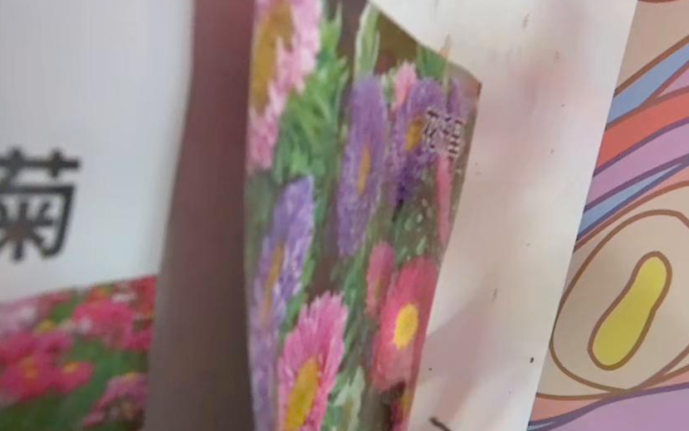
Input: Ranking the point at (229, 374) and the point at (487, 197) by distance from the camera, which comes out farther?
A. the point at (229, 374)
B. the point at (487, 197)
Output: B.
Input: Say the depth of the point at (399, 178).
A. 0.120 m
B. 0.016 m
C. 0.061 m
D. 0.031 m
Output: A.
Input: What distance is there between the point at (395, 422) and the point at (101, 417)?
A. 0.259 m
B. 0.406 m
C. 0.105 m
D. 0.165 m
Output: C.
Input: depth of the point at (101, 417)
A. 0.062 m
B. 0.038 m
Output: A.
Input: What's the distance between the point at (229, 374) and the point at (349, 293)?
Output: 0.032 m
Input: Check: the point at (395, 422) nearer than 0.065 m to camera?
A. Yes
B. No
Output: B.
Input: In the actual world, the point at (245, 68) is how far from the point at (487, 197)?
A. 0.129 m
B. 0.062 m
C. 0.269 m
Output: A.
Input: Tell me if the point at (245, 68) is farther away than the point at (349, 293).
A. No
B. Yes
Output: A.
